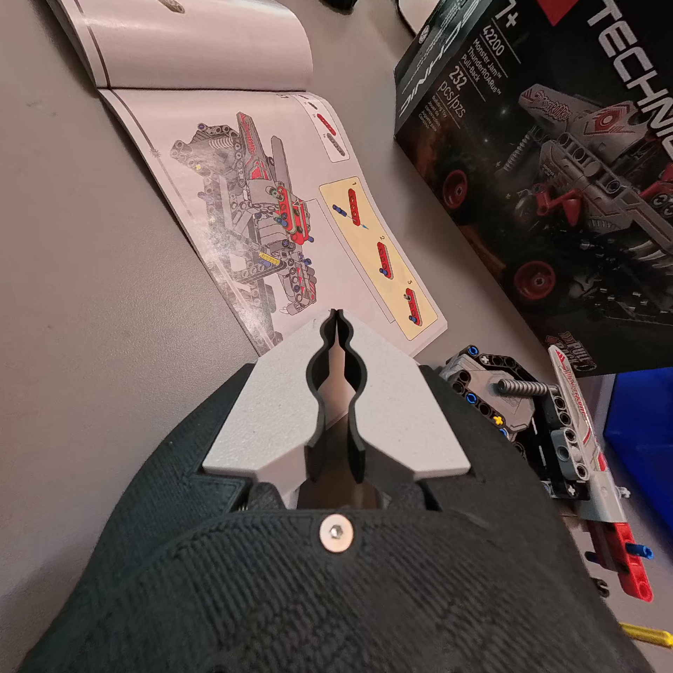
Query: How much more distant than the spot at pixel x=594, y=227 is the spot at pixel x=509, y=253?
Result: About 4.3 centimeters.
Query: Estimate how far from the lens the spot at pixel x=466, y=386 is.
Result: About 14.2 centimeters.
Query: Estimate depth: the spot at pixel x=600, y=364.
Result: About 23.1 centimeters.
